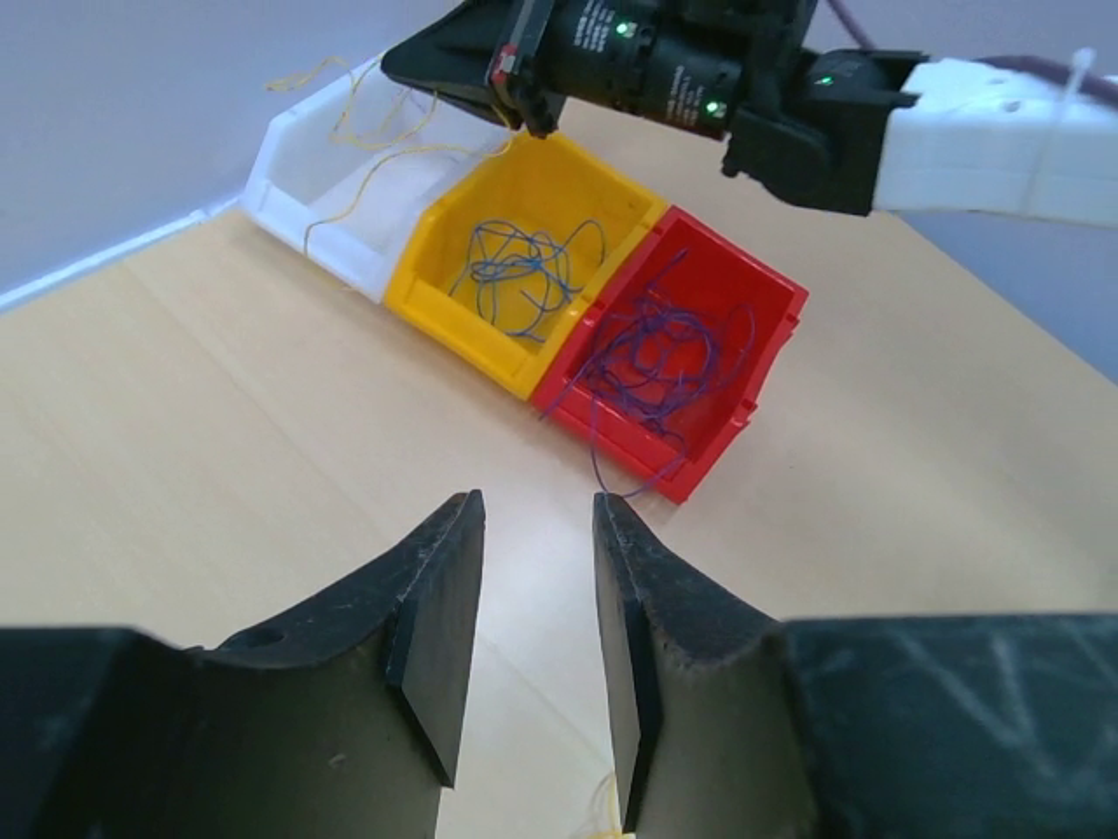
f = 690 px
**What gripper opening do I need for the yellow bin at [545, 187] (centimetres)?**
~11.8 centimetres

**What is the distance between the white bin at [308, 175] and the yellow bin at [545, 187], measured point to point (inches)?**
~6.8 inches

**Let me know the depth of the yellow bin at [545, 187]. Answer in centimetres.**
~52.3 centimetres

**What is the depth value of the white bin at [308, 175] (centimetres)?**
~49.1 centimetres

